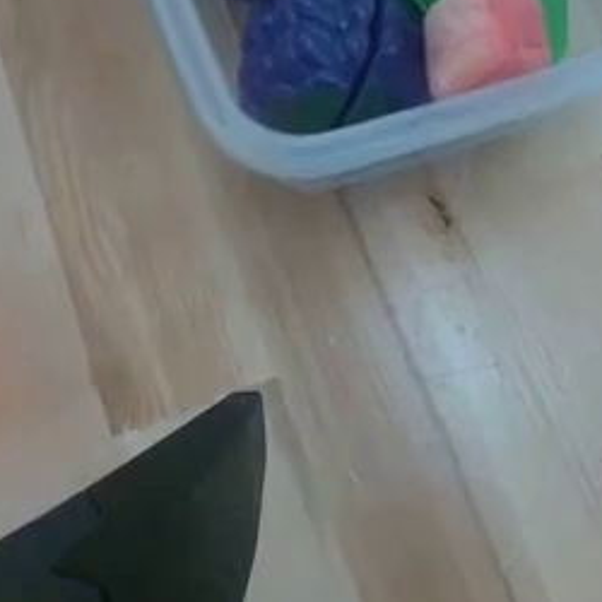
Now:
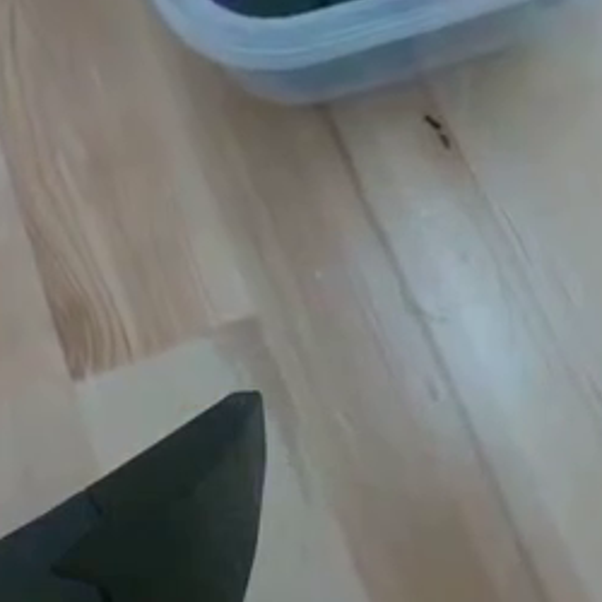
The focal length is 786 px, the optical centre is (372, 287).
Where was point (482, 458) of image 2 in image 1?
[476, 511]
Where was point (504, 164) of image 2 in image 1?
[500, 244]
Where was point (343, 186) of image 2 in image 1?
[355, 262]
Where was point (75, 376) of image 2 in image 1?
[115, 432]
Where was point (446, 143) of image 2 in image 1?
[448, 223]
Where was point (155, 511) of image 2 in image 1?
on the gripper
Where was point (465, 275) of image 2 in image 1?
[463, 345]
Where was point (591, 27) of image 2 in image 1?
[580, 117]
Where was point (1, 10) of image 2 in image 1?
[49, 94]
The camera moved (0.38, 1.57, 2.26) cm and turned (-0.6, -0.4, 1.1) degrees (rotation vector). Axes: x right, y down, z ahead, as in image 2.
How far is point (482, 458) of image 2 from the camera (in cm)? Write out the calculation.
In image 1: (476, 511)
Lens distortion: small
Corrected for the turn = (476, 511) rotated by (0.6, 0.4, -1.1) degrees = (485, 500)
Shift in y = 500 − 458 = 42 px
Pixels from centre = 500 − 287 = 213 px
Depth = (focal length × move down − pixels from centre × move ahead) / shift = (786 × 1.57 − 213 × 2.26) / 42 = (1234.02 − 481.38) / 42 = 752.64 / 42 = 17.9 cm
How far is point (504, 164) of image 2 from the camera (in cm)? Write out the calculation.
In image 1: (500, 244)
Lens distortion: small
Corrected for the turn = (500, 244) rotated by (0.6, 0.4, -1.1) degrees = (505, 233)
Shift in y = 233 − 164 = 69 px
Pixels from centre = 233 − 287 = -54 px
Depth = (focal length × move down − pixels from centre × move ahead) / shift = (786 × 1.57 − (-54) × 2.26) / 69 = (1234.02 − (-122.04)) / 69 = 1356.06 / 69 = 19.7 cm
